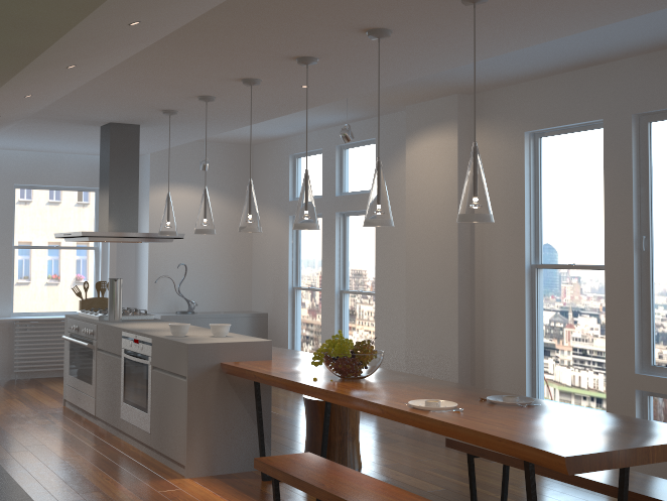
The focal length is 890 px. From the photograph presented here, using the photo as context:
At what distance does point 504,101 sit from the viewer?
22.9ft

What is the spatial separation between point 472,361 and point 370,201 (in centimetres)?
316

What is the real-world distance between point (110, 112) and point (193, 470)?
3.00 meters

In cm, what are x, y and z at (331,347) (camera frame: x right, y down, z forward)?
(-1, 53, 499)

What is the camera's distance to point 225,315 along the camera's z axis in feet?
32.8

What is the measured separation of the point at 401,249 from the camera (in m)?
8.10

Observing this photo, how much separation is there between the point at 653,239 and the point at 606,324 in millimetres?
651

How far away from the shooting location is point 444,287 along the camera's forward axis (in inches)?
291

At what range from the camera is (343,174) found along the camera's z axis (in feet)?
29.7

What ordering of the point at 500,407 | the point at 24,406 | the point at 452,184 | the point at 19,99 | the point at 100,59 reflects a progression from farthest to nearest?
1. the point at 24,406
2. the point at 452,184
3. the point at 19,99
4. the point at 100,59
5. the point at 500,407

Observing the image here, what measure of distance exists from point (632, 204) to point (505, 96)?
57.9 inches

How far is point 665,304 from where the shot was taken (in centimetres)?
585

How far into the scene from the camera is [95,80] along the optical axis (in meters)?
5.71

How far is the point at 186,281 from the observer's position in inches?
401

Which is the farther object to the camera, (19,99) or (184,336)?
(184,336)

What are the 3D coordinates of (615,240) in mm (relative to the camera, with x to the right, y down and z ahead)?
(1857, -72, 6085)

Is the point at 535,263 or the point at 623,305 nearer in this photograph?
the point at 623,305

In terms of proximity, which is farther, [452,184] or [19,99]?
[452,184]

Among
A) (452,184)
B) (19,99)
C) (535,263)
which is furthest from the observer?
(452,184)

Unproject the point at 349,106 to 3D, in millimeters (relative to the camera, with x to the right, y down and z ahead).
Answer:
(136, -1268, 7842)

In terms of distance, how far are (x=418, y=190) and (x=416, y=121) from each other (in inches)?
23.3

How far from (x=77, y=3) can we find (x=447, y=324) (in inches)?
192

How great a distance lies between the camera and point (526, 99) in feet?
22.2
